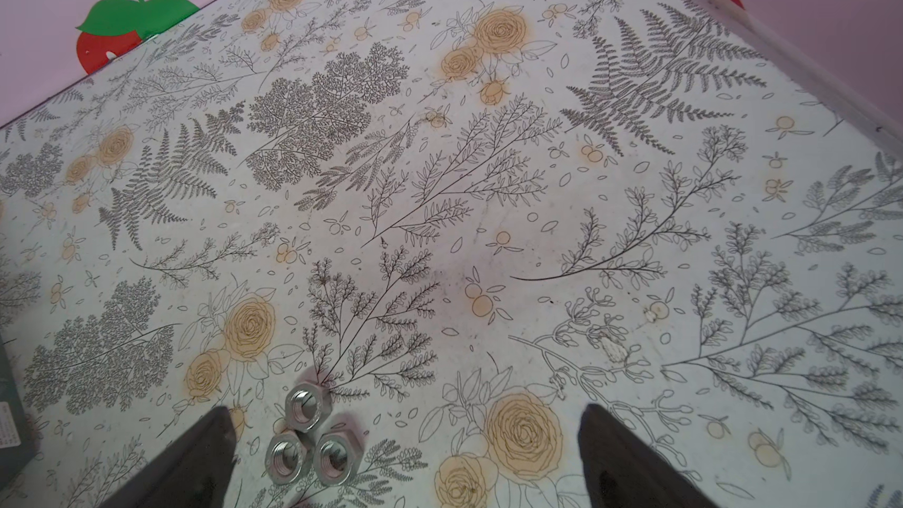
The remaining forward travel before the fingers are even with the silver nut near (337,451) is 6.5 cm.
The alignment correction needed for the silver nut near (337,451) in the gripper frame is 4.1 cm left and 11.0 cm down.
